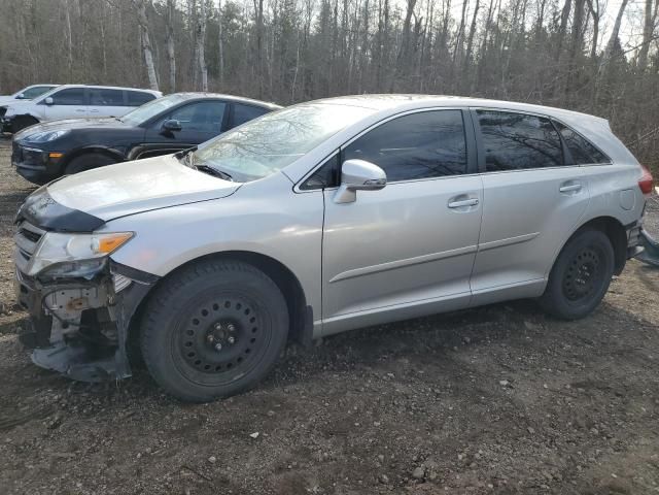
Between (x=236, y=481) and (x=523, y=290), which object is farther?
(x=523, y=290)

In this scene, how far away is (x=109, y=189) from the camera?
3078mm

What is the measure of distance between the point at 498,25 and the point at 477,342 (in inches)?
1505

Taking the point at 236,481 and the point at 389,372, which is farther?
the point at 389,372

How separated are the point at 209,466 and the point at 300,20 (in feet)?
157

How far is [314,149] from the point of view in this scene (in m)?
3.17

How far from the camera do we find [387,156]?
3.37 metres

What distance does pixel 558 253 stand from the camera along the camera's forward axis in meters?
4.06

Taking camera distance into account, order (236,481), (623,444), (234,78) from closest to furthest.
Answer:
(236,481) → (623,444) → (234,78)

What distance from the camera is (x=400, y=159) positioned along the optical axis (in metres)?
3.41

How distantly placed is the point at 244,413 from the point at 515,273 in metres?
2.19

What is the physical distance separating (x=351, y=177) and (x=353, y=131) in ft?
1.41

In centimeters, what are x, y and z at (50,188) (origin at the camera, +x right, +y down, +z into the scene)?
(-171, -36, 331)

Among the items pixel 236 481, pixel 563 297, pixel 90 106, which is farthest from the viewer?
pixel 90 106

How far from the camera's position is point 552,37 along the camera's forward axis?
1928 centimetres

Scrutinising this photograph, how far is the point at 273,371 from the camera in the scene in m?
3.31

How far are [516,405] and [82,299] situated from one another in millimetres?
2435

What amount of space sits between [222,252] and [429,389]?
4.86ft

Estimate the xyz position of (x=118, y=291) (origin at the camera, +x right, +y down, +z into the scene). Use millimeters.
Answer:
(-1019, 212, 2604)

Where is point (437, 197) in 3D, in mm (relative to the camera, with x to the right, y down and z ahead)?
(680, -315, 3400)

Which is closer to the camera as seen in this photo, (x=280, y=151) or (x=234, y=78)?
(x=280, y=151)

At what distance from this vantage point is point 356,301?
10.7ft

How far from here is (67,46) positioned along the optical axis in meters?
31.9
